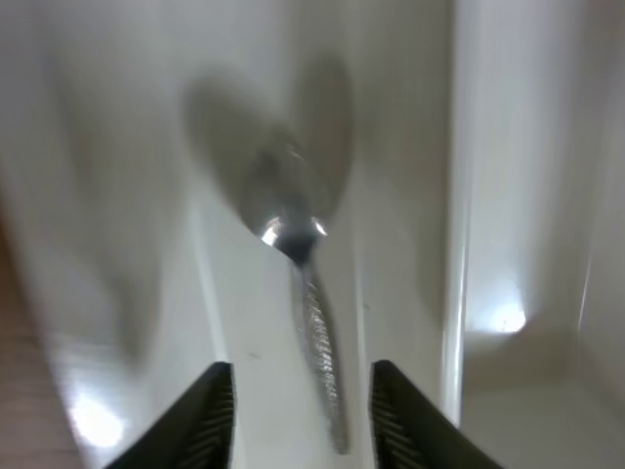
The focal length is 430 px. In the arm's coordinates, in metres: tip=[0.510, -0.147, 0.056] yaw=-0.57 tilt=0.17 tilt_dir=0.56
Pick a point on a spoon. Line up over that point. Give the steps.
Spoon: pixel (302, 277)
Where the gripper would land: (292, 281)
Error right in the picture ≈ 0.003 m
Error up in the picture ≈ 0.001 m
Picture right, in the arm's axes = (cos(yaw), sin(yaw)) = (cos(-0.57), sin(-0.57)) = (0.842, -0.540)
Picture up, in the arm's axes = (-sin(yaw), cos(yaw)) = (0.540, 0.842)
Move = error right · picture right + error up · picture up = 0.003 · (0.842, -0.540) + 0.001 · (0.540, 0.842) = (0.003, -0.001) m
Goal = tip + move = (0.510, -0.147) + (0.003, -0.001) = (0.513, -0.148) m
Length of the move = √(0.003² + (-0.001)²) = 0.003 m
Lined up already (within 0.02 m)? 0.003 < 0.02, so yes
